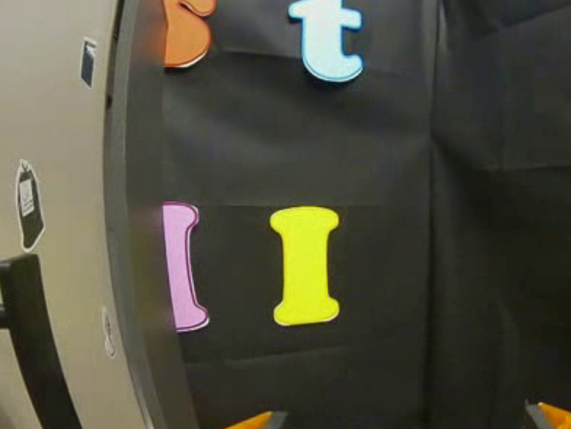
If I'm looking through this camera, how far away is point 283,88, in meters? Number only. 0.955
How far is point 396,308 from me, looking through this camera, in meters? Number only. 1.039
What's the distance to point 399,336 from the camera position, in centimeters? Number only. 104.3
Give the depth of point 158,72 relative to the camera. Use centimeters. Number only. 60.4
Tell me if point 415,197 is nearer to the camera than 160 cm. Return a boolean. True
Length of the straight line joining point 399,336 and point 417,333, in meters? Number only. 0.046
